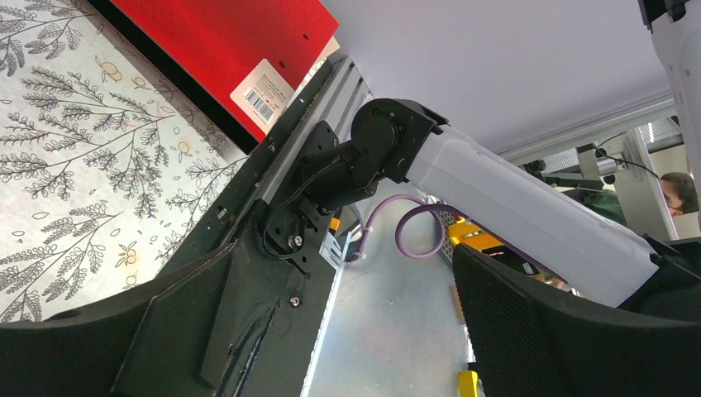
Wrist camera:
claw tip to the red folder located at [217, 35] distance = 0.242 meters.
